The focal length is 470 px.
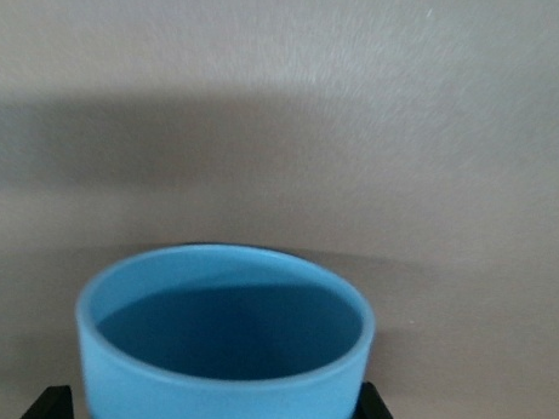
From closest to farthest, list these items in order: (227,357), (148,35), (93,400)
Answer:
(93,400)
(148,35)
(227,357)

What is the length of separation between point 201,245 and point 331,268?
4.5 cm

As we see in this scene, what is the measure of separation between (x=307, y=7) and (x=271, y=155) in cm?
4.6

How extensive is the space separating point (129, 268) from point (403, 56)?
0.108m

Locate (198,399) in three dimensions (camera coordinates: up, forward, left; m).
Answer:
(-0.040, 0.097, 0.017)

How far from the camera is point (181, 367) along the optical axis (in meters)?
0.160

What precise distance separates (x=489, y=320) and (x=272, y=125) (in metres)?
0.102

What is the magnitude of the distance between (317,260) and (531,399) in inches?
3.82

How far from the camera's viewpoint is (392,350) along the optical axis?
0.170m

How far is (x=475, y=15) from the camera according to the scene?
147 millimetres

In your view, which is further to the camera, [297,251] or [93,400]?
[297,251]

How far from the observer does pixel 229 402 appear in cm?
9.8

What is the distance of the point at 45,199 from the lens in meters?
0.151

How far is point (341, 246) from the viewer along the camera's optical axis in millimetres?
160

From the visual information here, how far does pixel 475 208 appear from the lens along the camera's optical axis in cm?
16.0

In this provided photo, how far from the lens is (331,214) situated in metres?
0.158

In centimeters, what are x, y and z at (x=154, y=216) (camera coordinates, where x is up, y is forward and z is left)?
(-0.2, 15.4, 4.2)

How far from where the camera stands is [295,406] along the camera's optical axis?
0.103 meters

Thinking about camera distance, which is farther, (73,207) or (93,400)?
(73,207)

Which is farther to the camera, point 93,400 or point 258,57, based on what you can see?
point 258,57

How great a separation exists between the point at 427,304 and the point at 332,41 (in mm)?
94

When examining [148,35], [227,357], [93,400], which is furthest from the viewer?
[227,357]

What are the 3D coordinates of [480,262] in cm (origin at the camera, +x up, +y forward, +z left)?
(-1.8, 16.4, -6.8)
